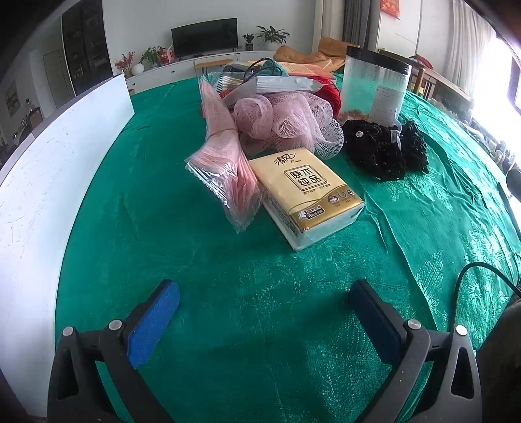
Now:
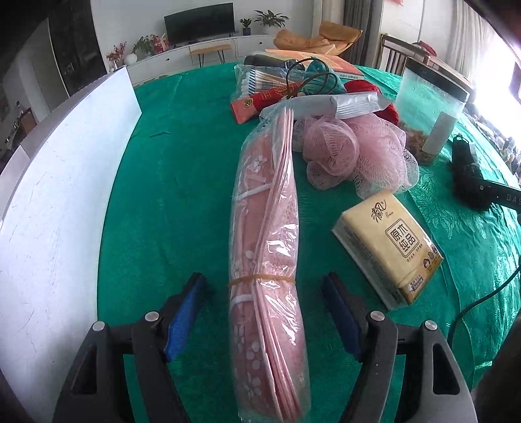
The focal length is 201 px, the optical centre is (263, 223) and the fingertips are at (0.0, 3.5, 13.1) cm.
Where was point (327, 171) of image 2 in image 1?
[251, 137]
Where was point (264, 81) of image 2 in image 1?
[230, 84]
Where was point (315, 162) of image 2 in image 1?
[245, 133]
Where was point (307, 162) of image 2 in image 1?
[240, 135]
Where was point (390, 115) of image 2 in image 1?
[326, 95]
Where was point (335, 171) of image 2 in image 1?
[254, 134]
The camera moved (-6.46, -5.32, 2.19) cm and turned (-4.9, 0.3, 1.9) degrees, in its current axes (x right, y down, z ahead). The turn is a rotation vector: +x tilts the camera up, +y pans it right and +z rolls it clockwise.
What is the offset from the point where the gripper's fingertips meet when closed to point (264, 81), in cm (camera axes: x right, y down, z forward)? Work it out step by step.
Same point in image 1: (230, 84)
Lens distortion: too large to triangulate
Depth ≈ 22.5 cm
Right of the camera ≈ 0.2 cm
Down from the camera ≈ -19.6 cm
From the fingertips = (right, down, depth) − fingertips = (0.2, -19.6, 22.5) − (0.0, 3.5, 13.1) = (0.2, -23.1, 9.4) cm
Would closing now pinch that exact spot? no
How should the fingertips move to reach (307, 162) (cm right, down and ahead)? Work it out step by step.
Same point in image 1: (240, 135)
Lens distortion: small
With the camera's turn undone = (240, 135) rotated by (4.9, -0.3, -1.9) degrees = (235, 114)
Shift in x = 235 − 307 = -72 px
Pixels from centre = 235 − 263 = -28 px
Depth = (focal length × move right − pixels from centre × move ahead) / shift = (201 × (-6.46) − (-28) × 2.19) / (-72) = (-1298.46 − (-61.32)) / (-72) = -1237.14 / (-72) = 17.2 cm
Right of the camera ≈ 4.0 cm
Down from the camera ≈ -5.5 cm
From the fingertips = (right, down, depth) − fingertips = (4.0, -5.5, 17.2) − (0.0, 3.5, 13.1) = (4.0, -9.0, 4.1) cm
Would closing now pinch that exact spot? no
